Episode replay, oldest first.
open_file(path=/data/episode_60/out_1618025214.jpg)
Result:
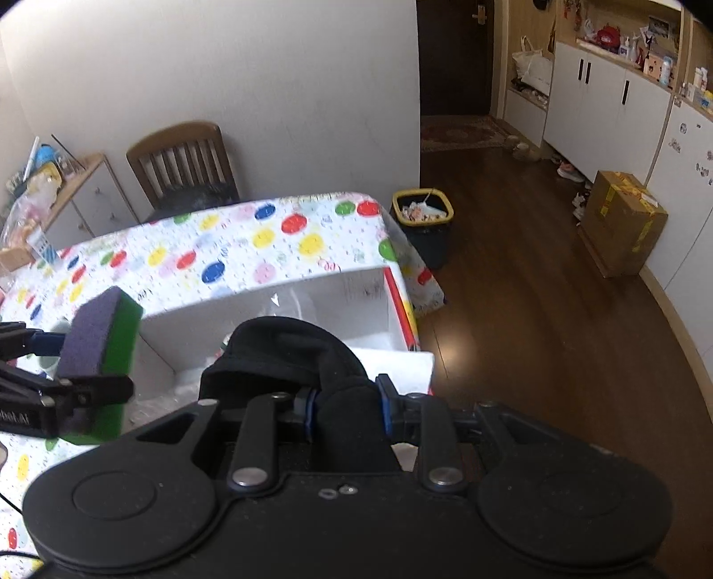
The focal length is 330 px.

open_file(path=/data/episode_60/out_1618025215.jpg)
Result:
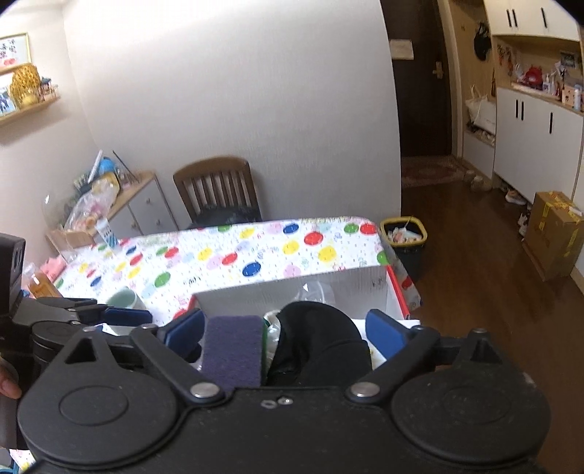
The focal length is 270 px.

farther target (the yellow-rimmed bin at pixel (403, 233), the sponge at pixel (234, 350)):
The yellow-rimmed bin.
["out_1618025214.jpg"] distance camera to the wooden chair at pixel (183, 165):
1116 mm.
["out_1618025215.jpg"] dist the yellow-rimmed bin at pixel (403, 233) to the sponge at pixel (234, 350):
1239 mm.
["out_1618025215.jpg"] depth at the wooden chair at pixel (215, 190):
1363 mm.
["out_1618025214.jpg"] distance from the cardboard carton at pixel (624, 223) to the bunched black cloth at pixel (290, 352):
1611 mm.
